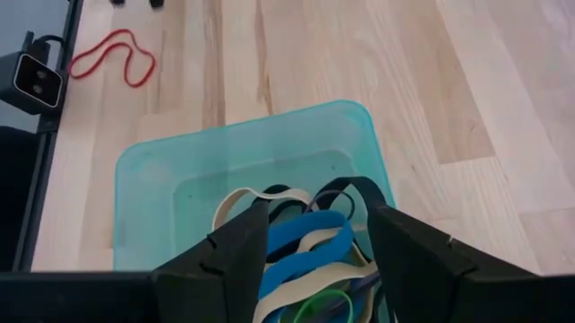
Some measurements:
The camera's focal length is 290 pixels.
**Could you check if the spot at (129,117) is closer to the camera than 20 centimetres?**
no

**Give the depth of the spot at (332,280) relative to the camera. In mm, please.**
186

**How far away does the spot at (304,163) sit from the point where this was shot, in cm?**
26.1

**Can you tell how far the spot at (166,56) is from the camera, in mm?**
323

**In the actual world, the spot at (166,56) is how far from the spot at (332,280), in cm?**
29.0

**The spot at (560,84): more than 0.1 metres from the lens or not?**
yes

